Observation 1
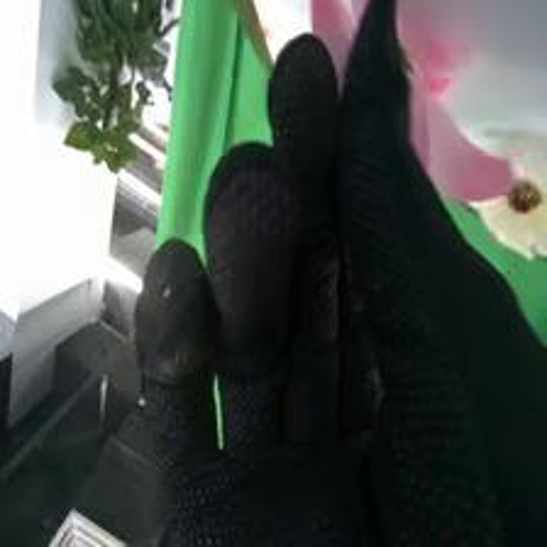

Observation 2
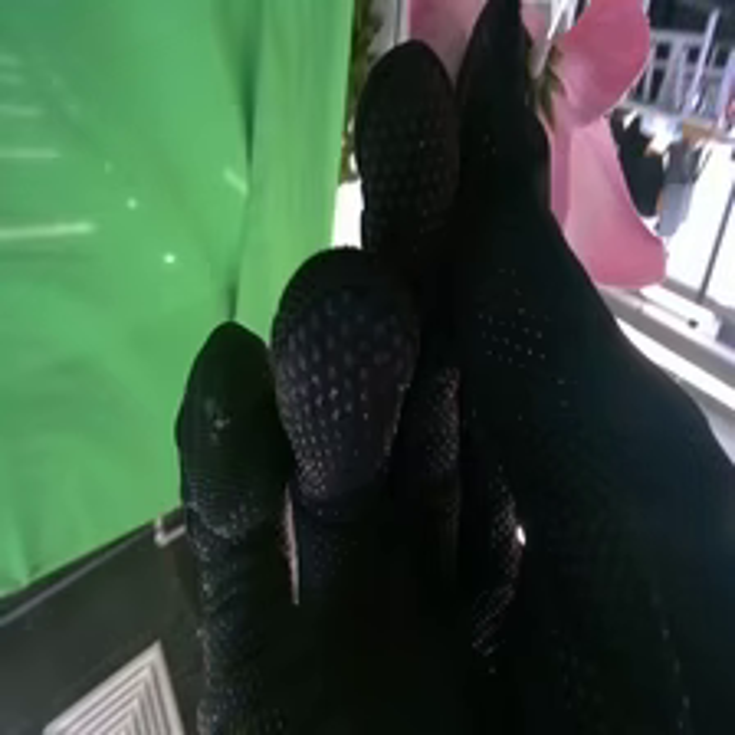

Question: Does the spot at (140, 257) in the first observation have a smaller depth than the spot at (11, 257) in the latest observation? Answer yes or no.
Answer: No

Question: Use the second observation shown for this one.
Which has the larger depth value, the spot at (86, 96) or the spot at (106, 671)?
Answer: The spot at (106, 671)

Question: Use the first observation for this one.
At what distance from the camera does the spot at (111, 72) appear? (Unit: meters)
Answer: About 2.50 meters

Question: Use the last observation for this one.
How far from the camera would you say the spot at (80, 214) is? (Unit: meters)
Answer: About 0.94 meters

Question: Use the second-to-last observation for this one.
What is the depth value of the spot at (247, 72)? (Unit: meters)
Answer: About 1.17 meters

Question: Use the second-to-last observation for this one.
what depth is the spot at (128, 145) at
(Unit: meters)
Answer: About 2.68 meters

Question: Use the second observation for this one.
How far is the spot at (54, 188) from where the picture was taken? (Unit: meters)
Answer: About 0.89 meters

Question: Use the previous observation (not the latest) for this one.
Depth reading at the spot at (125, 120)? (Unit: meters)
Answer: About 2.65 meters

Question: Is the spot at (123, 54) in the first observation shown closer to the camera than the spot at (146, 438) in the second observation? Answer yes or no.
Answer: No

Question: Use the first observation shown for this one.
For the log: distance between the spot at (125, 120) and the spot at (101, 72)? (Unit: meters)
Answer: About 0.29 meters

